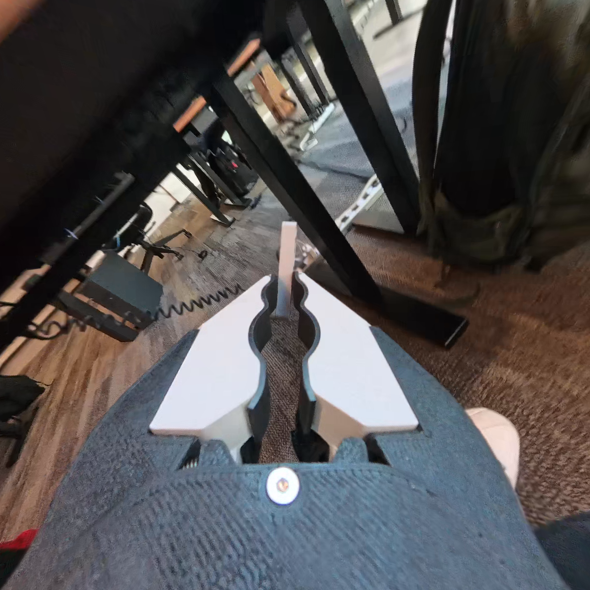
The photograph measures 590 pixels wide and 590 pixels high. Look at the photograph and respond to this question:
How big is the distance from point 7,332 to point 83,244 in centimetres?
25.8

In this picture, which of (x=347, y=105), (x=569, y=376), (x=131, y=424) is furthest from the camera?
(x=347, y=105)

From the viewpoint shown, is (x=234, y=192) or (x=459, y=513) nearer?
(x=459, y=513)

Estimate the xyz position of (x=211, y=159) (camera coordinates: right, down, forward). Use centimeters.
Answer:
(-66.2, -106.5, 210.9)

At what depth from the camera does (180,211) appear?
382.1cm

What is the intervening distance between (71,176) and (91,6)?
0.224 m

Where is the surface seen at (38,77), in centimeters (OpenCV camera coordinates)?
(-18.1, -15.3, 18.6)

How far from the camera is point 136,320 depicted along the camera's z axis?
1800mm

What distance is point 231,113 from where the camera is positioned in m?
0.459

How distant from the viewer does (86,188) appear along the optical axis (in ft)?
1.214

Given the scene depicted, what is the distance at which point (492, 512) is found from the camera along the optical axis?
51 millimetres

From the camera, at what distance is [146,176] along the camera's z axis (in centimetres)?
63.3

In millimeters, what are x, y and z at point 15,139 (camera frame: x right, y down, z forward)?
(-229, -127, 215)

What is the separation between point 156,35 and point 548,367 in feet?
2.353

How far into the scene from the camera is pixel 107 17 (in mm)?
196

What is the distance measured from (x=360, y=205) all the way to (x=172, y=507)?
1.113m

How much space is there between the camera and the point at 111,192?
24.01 inches

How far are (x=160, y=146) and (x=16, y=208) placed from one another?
1.316 feet

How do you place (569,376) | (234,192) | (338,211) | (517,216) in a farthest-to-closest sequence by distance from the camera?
(234,192)
(338,211)
(569,376)
(517,216)

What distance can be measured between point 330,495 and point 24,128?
0.328 metres

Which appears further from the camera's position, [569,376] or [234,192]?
[234,192]

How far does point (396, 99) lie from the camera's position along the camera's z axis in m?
1.582

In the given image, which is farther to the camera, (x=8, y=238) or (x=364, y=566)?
(x=8, y=238)
